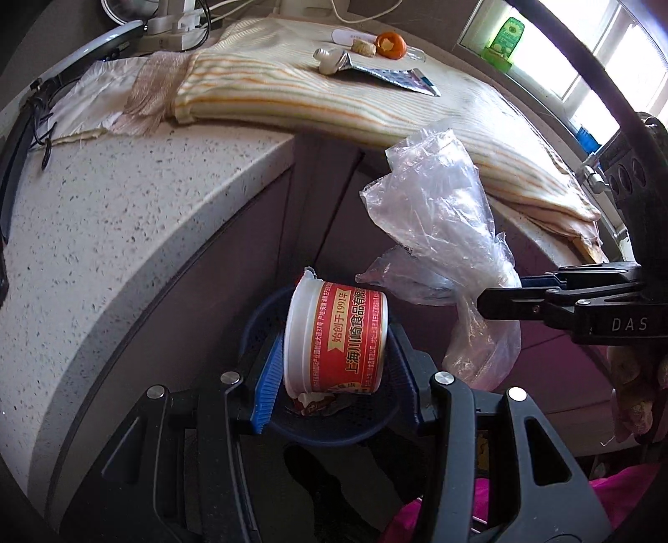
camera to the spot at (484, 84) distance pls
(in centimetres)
41.6 cm
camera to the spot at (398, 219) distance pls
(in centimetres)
12.2 cm
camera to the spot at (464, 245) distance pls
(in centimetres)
12.4 cm
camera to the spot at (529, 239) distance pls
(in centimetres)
18.4 cm
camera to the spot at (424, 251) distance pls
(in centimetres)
12.4 cm
